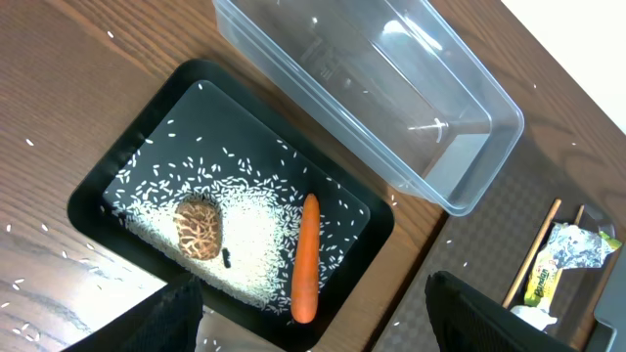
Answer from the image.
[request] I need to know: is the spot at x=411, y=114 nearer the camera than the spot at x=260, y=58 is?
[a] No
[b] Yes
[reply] [a]
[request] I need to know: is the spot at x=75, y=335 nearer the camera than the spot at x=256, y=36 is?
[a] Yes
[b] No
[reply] [b]
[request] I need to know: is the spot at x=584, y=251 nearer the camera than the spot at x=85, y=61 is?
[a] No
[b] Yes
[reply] [a]
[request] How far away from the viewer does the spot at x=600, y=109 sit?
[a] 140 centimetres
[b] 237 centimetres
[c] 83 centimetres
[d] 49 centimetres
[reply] [d]
